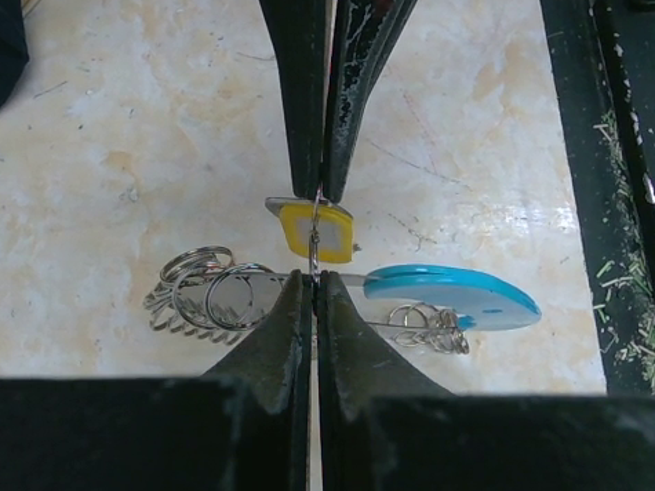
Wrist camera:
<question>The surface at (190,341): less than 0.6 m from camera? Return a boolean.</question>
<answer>True</answer>
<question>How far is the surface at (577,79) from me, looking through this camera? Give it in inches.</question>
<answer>About 13.8 in.</answer>
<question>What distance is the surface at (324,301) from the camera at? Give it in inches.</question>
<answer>About 4.8 in.</answer>
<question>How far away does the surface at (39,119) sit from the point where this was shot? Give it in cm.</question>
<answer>About 34.5 cm.</answer>
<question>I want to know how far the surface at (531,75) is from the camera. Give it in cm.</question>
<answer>About 33.8 cm.</answer>
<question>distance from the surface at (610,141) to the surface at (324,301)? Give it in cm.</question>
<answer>About 29.1 cm.</answer>
